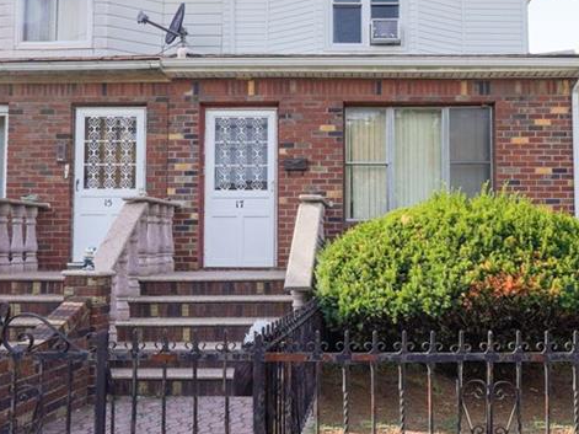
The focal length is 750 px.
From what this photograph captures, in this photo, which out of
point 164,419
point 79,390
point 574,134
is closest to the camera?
point 164,419

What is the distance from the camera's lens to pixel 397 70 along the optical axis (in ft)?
30.9

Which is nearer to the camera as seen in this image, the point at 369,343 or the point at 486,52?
the point at 369,343

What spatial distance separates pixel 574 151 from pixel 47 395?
679 centimetres

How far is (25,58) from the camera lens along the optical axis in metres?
10.1

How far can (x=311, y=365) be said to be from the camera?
601cm

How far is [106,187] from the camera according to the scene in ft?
33.9

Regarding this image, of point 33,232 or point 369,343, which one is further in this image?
point 33,232

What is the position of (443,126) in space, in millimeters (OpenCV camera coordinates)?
(2079, -1229, 10001)

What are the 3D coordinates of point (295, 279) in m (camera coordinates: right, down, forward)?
(0.07, 0.59, 7.34)

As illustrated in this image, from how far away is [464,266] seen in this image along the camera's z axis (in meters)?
6.05

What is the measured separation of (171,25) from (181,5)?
1.57 ft

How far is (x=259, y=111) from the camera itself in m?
10.0

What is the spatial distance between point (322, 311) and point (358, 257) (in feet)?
2.10

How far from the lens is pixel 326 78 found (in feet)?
32.0

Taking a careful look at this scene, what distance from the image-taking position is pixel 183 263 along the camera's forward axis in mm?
10053

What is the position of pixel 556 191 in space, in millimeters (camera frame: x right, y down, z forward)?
(3478, -331, 9578)

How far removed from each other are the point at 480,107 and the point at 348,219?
2308mm

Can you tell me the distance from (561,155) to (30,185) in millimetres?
6963

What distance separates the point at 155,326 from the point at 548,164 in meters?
5.31

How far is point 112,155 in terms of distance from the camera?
10290 mm

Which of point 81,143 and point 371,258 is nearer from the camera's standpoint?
point 371,258

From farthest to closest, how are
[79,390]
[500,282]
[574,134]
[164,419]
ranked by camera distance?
[574,134], [79,390], [500,282], [164,419]
